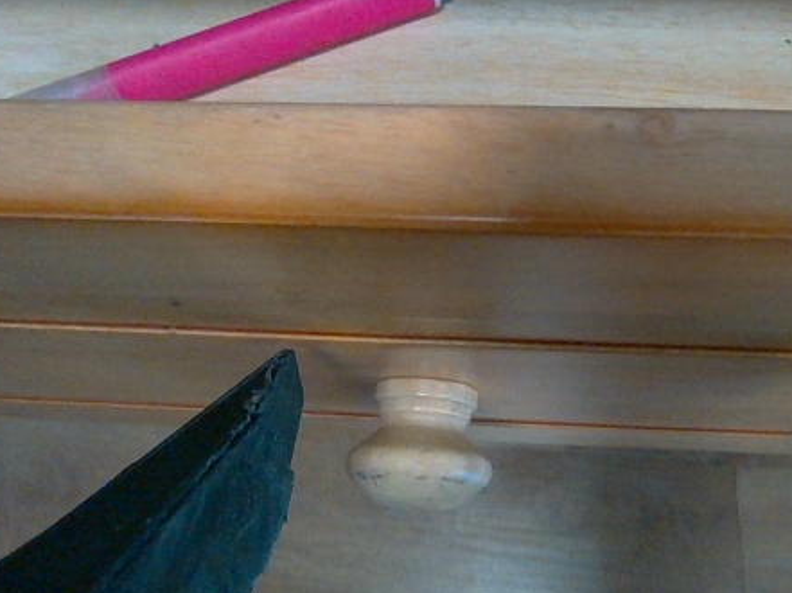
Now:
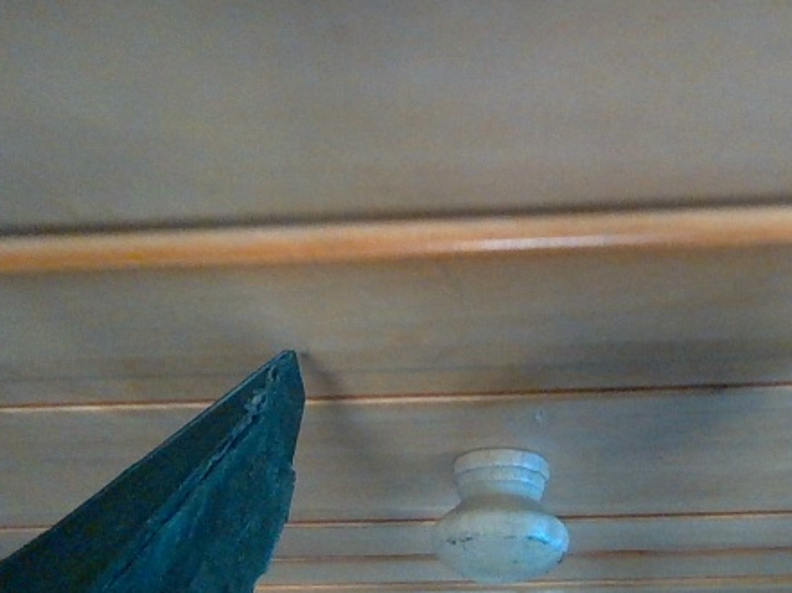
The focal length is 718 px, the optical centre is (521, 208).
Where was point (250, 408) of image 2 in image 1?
on the gripper
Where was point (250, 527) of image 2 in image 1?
on the gripper
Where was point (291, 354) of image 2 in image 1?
on the gripper
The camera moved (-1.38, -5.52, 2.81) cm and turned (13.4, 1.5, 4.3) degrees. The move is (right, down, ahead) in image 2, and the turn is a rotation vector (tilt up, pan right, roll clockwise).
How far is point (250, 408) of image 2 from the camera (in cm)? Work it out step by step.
In image 1: it moves with the camera, so can't triangulate
Depth ≈ 8.3 cm
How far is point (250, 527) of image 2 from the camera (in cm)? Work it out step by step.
In image 1: it moves with the camera, so can't triangulate
Depth ≈ 8.5 cm
